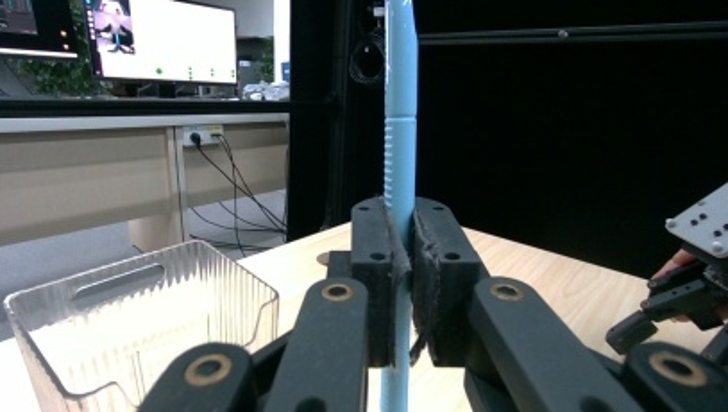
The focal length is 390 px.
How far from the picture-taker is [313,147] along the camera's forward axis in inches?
57.20

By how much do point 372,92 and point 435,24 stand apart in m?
0.307

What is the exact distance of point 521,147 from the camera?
1108 mm

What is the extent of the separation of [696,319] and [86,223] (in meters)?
1.577

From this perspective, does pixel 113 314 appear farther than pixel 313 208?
No

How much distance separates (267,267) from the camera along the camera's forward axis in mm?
488

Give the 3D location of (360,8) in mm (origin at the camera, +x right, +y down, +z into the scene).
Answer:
(-12, -664, 1294)

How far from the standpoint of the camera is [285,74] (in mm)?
2275

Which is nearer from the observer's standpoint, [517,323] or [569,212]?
[517,323]

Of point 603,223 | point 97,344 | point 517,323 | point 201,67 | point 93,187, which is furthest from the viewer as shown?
point 201,67

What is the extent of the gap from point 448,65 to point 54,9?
142.7 cm

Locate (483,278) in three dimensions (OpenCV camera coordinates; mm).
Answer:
(25, 15, 79)

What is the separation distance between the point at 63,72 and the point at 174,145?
240.2 cm

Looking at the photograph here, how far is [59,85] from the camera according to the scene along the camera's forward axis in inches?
118.52

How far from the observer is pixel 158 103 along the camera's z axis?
1.016m

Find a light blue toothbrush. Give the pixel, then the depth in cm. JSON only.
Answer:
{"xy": [399, 103], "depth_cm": 9.4}

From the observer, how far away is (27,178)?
3.845 feet

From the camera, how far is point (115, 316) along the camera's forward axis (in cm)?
24.0
